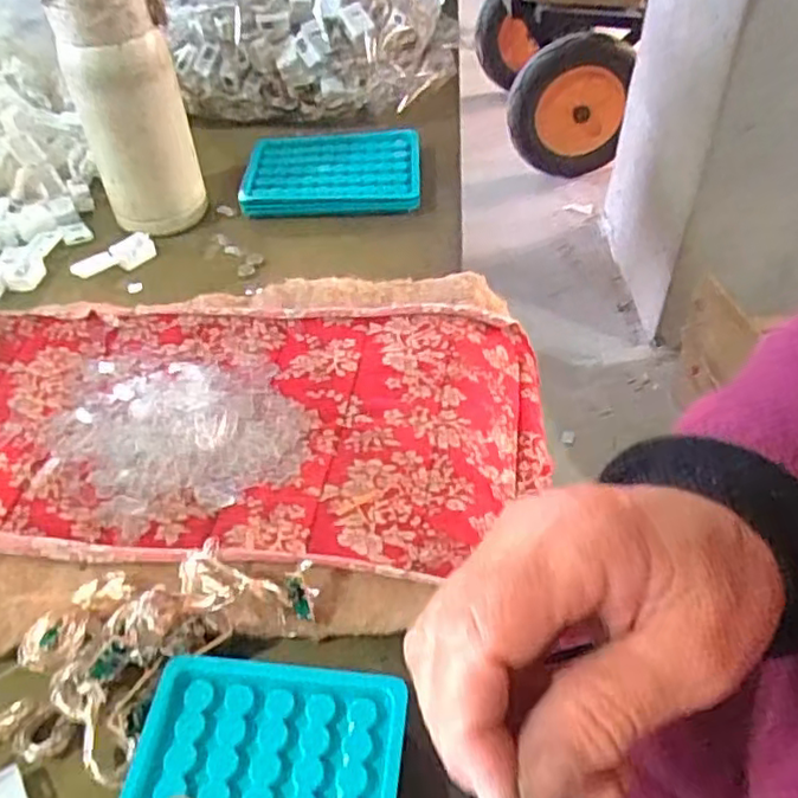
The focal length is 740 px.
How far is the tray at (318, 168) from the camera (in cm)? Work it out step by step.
Endpoints: (242, 177), (421, 171)
Actual size ≈ 13.7 cm
Apparent size = sqrt((421 - 242)^2 + (177 - 171)^2) = 179 px
Depth = focal length * actual size / apparent size = 740 * 13.7 / 179 = 56.6 cm
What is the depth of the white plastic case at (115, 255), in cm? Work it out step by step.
Endpoints: (79, 278), (153, 240)
Actual size ≈ 5.7 cm
Apparent size = sqrt((153 - 79)^2 + (278 - 240)^2) = 83 px
Depth = focal length * actual size / apparent size = 740 * 5.7 / 83 = 50.8 cm
